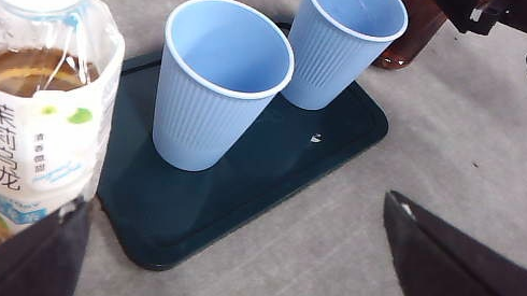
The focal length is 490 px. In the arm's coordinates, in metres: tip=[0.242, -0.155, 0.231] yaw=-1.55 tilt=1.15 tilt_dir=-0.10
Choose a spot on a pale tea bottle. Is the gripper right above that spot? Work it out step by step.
Pale tea bottle: pixel (31, 81)
Spot straight below the gripper: below the image
Offset right in the image ≈ -0.067 m
Offset up in the image ≈ 0.056 m
Image right, in the arm's axes = (cos(yaw), sin(yaw)) = (cos(-1.55), sin(-1.55)) = (0.021, -1.000)
Image up, in the arm's axes = (-sin(yaw), cos(yaw)) = (1.000, 0.021)
Move = offset right · image right + offset up · image up = -0.067 · (0.021, -1.000) + 0.056 · (1.000, 0.021) = (0.055, 0.068) m
Goal = tip + move = (0.242, -0.155) + (0.055, 0.068) = (0.297, -0.087) m
Length of the move = √(0.055² + 0.068²) = 0.087 m
Lined up (within 0.02 m)? 0.087 ≥ 0.02, so no
